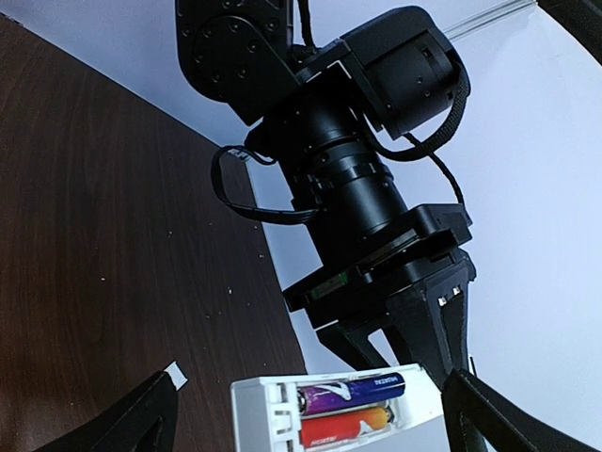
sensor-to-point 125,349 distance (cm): 29.5
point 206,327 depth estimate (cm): 42.8
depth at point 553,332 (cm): 44.2
